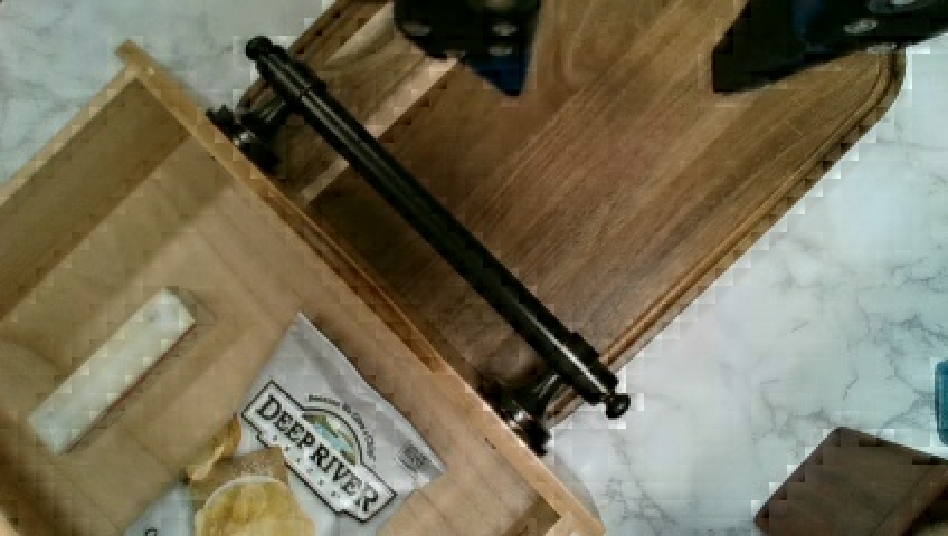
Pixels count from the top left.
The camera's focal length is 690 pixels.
[request] Length of the straight line joining the chip bag seen at [302, 445] and the handle seen at [432, 228]?
[reply] Looks like 148 millimetres.
[request] Quick check: width of the pale block seen at [112, 369]?
[reply] Close to 29 millimetres.
[request] If you measured the pale block seen at [112, 369] with a tape, what would you get along its longest side?
[reply] 114 millimetres or so.
[request] What is the distance between the camera and the handle seen at [432, 228]?
[reply] Roughly 388 millimetres from the viewpoint.
